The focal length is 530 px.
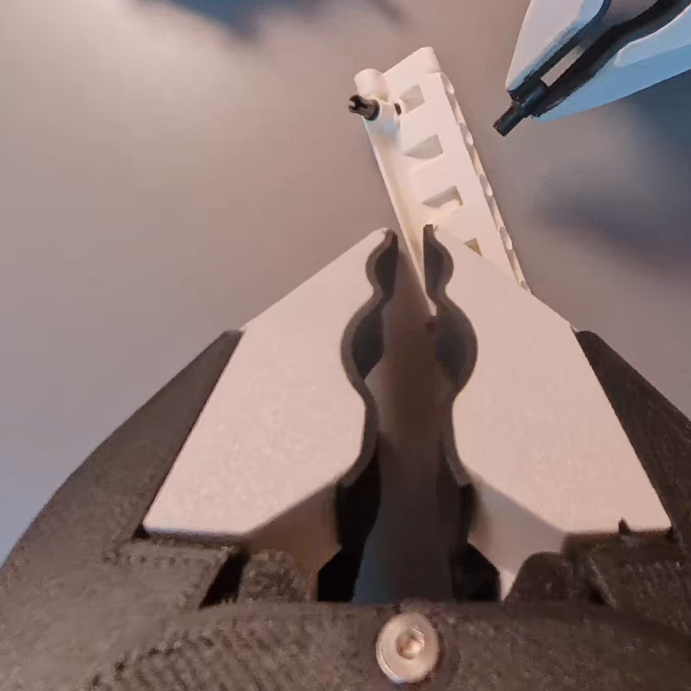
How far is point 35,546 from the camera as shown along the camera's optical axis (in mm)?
71

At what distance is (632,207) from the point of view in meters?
0.148

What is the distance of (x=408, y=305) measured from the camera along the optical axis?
0.153 meters

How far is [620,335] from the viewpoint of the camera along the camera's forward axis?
148mm

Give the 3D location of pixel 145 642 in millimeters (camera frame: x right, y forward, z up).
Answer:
(-18, 58, -27)

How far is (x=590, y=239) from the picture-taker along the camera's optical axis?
0.488 feet

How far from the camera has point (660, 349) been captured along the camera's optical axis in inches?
5.77

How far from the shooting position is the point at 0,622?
0.065 metres

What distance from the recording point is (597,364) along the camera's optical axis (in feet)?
0.279

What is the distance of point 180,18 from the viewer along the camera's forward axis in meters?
0.160

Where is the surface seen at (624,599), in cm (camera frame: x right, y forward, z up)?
(3.1, 5.8, -2.7)
